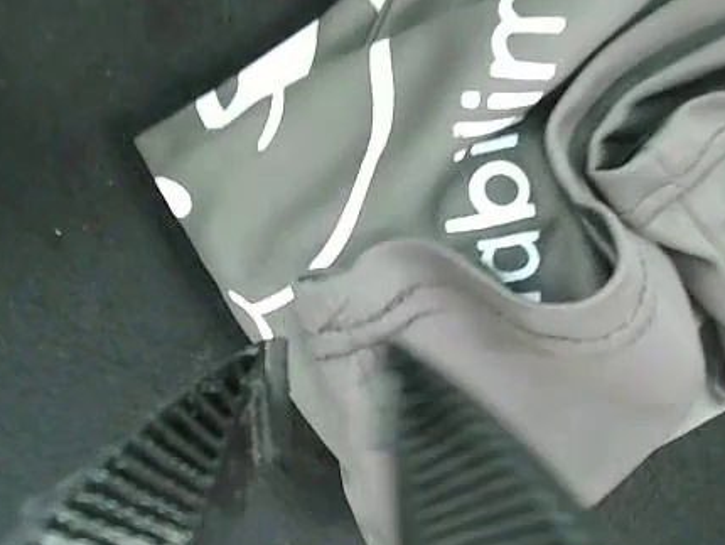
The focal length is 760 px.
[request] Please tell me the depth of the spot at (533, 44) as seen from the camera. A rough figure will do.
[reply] 17 centimeters
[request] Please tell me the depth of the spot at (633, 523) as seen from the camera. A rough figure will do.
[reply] 23 centimeters
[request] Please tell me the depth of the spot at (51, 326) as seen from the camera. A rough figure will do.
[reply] 23 centimeters
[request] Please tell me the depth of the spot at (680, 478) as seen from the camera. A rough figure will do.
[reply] 22 centimeters
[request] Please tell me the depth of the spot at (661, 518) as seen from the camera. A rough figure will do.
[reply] 23 centimeters
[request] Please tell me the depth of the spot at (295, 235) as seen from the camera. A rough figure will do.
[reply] 18 centimeters
